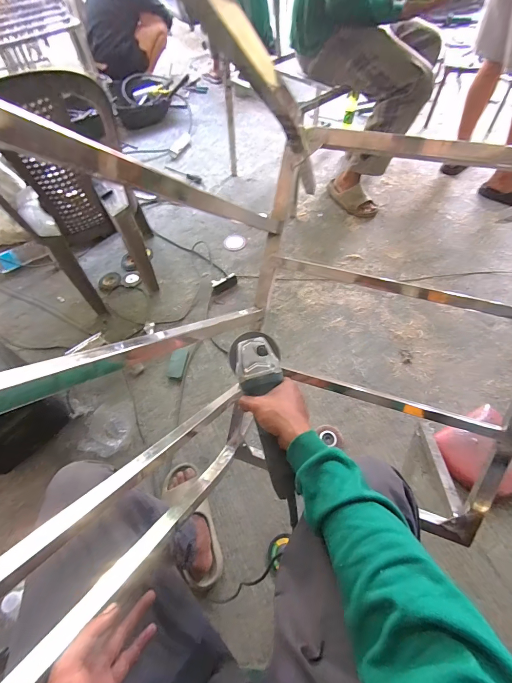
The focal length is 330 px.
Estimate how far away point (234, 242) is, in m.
1.506
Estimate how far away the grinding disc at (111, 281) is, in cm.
139.3
